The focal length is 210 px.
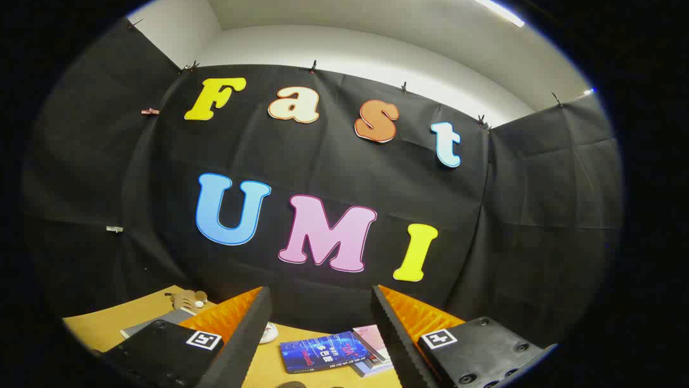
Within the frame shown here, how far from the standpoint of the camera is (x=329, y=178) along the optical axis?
2.835 feet

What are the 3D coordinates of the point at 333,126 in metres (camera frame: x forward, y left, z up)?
(0.906, 0.043, 0.353)

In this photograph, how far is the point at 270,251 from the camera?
77.6cm

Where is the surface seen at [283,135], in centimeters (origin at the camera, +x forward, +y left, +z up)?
(86.1, 26.5, 30.0)

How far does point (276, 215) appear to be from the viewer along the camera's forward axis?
2.631ft

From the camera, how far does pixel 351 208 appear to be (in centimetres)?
86.1

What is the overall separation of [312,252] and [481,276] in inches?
36.65

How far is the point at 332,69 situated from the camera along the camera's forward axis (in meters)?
1.036

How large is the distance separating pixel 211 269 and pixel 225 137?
0.691 metres

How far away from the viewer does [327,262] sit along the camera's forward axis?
0.813 meters

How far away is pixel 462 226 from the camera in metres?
0.972

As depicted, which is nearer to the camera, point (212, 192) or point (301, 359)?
point (301, 359)

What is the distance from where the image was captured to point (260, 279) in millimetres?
753

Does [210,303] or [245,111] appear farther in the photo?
[245,111]

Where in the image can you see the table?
(103,327)

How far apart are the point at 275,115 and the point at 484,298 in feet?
5.096

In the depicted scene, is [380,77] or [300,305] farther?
[380,77]

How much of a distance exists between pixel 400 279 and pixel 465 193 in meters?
0.618
